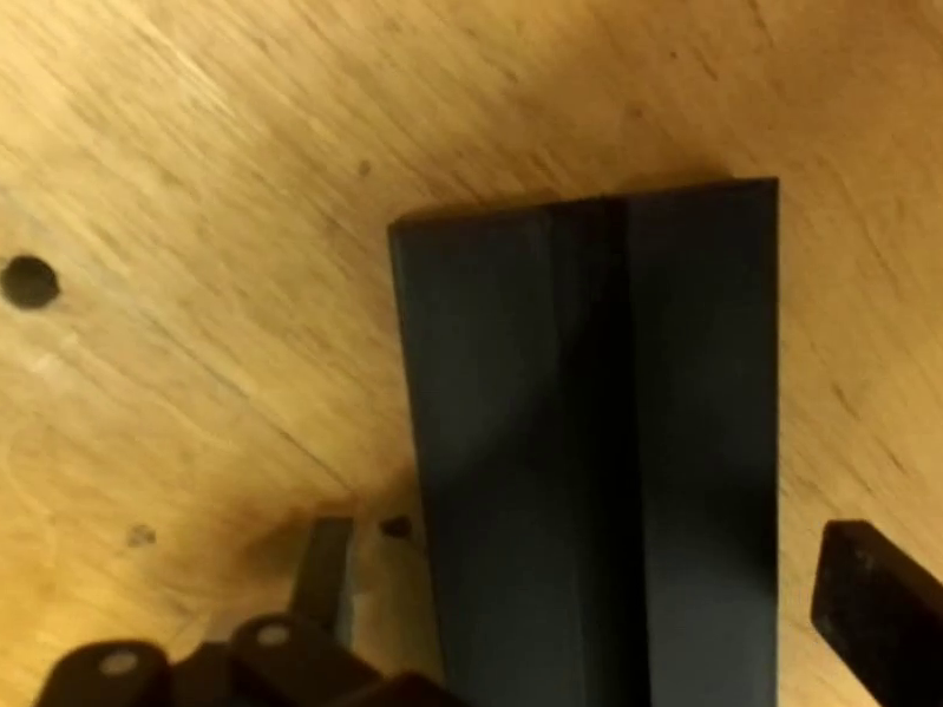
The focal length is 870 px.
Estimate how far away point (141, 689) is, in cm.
10.2
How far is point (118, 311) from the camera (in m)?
0.149
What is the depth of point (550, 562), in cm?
15.1
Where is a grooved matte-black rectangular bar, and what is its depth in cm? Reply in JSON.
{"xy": [701, 234], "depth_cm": 13.7}
